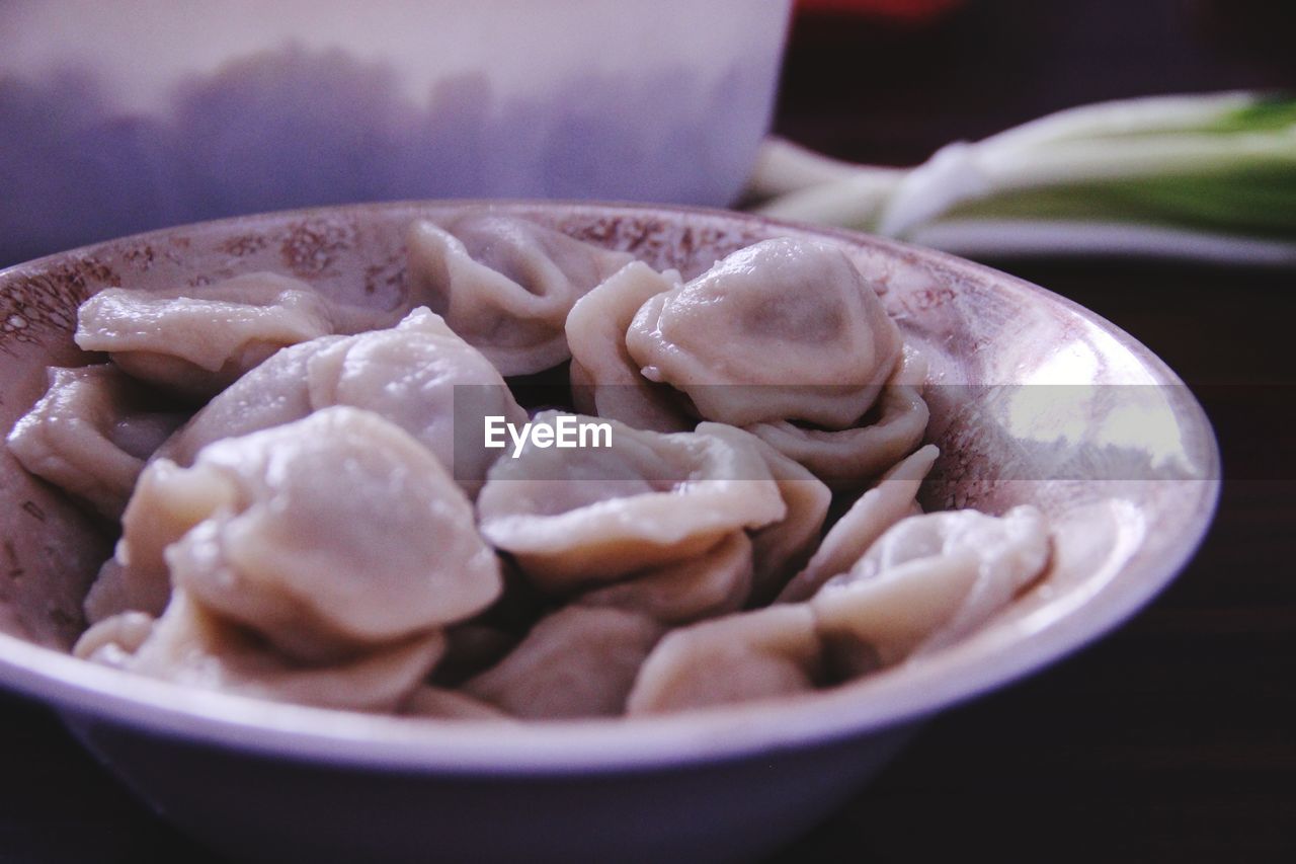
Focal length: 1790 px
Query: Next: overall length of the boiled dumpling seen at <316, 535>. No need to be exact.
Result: 0.05 m
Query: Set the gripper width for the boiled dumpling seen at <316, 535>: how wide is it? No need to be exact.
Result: 0.03 m
